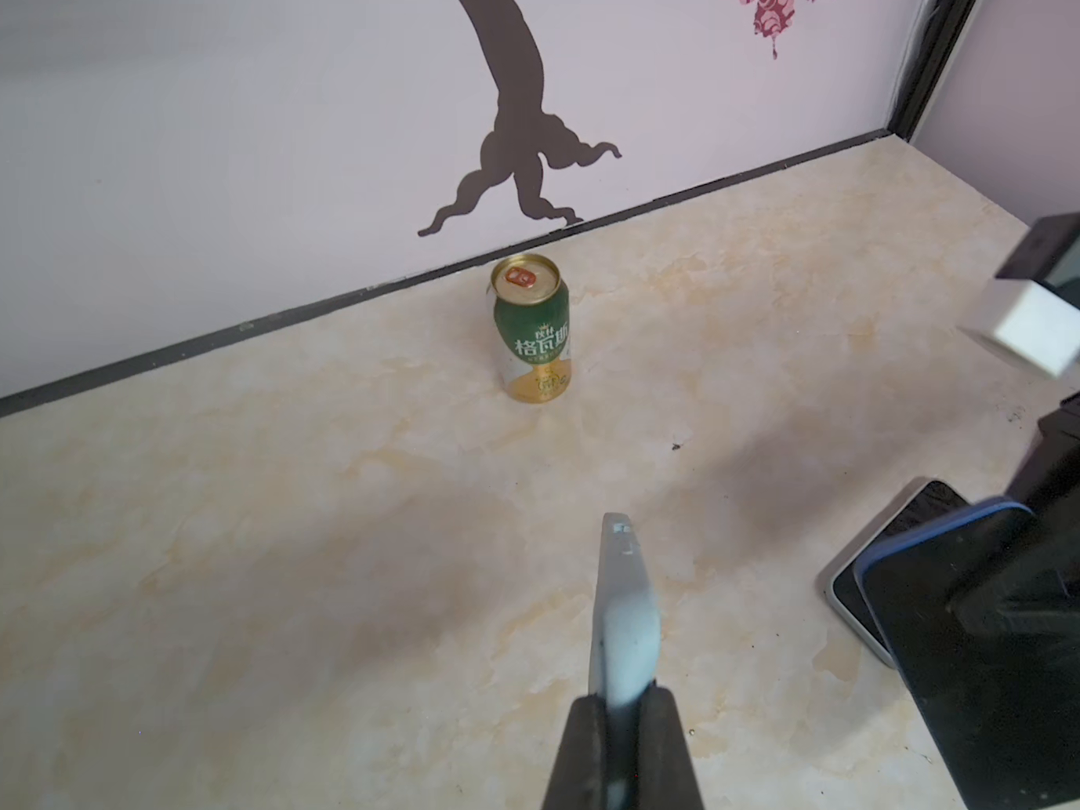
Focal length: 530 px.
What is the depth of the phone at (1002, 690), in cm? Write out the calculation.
Physical span ≈ 13.6 cm
Endpoints: (933, 520), (1050, 805)
Span in pixels = sqrt((1050 - 933)^2 + (805 - 520)^2) = 308 px
Depth = focal length * physical span / span in pixels = 530 * 13.6 / 308 = 23.4 cm
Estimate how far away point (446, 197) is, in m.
0.565
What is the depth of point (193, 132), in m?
0.423
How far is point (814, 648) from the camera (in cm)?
37.4
